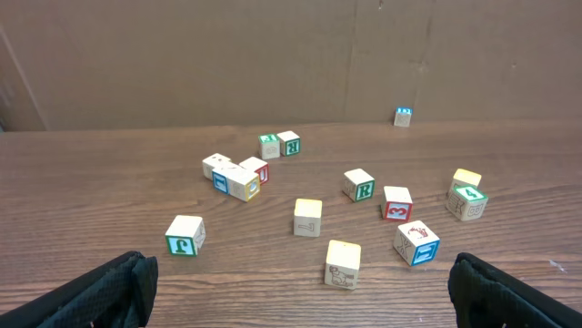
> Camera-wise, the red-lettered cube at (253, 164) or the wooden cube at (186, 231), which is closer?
The wooden cube
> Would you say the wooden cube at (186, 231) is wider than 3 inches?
Nope
